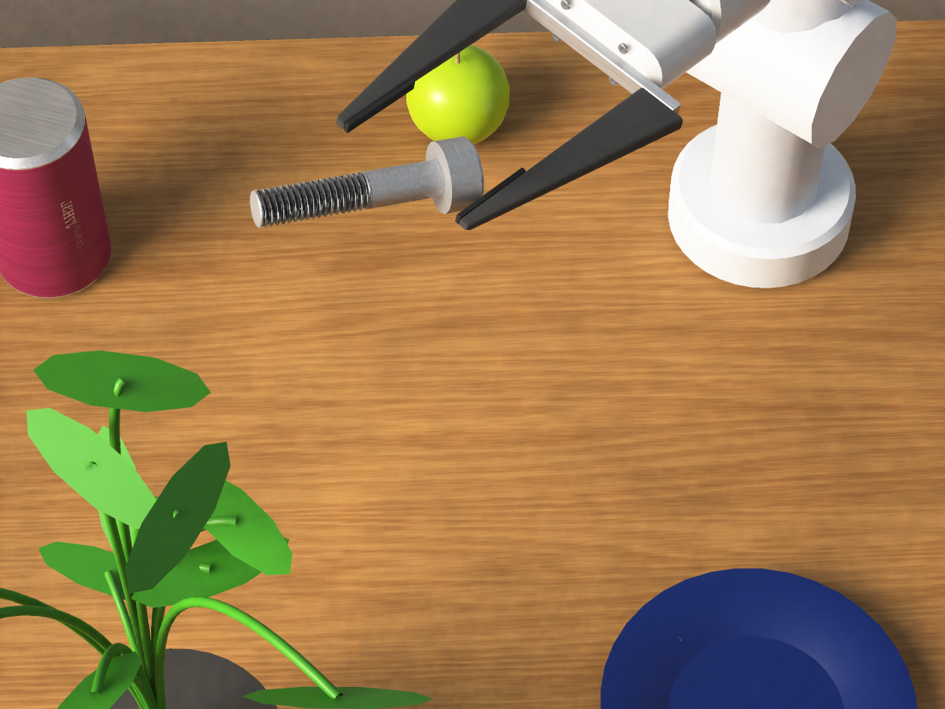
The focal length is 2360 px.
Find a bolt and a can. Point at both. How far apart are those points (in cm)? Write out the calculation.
Bolt: at (379, 187), depth ≈ 96.2 cm
Can: at (48, 191), depth ≈ 128.0 cm
Offset in the image plane ≈ 19.3 cm
Depth offset = 128.0 - 96.2 = 31.8 cm
Total distance = sqrt(offset in the image plane^2 + depth offset^2) = sqrt(19.3^2 + 31.8^2) = 37.2 cm
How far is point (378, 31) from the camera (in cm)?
178.6
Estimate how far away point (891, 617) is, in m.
1.236
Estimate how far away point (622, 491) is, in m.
1.281
